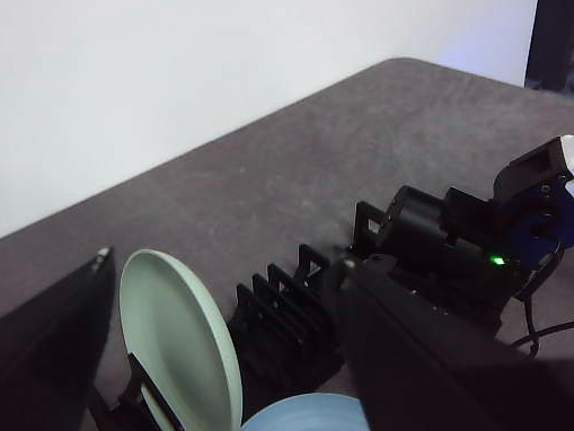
wrist view, fingers at the green plate at <178, 346>, up or down? Answer: Down.
What two moves in the plane at right angles to the fingers would put the TCP in line with the rack at <288, 324>? Roughly is fine. Spell it out. Answer: Seven centimetres right, twenty-seven centimetres down.
Ignoring left-right and up-down, how far ahead of the fingers along the tool axis is the green plate at <178, 346>? Roughly is fine. Spell it out. Answer: Thirty centimetres.
Is the green plate at <178, 346> leftwards compared to the claw? Answer: Yes.
